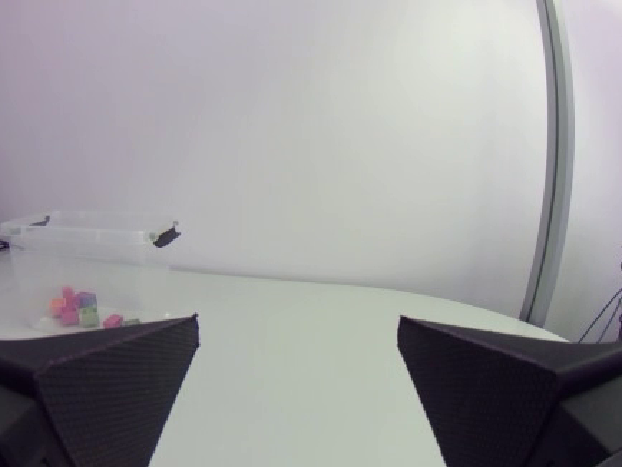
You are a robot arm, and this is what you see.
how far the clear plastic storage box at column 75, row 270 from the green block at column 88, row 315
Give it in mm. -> 73 mm.
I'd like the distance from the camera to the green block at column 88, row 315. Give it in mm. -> 396 mm.
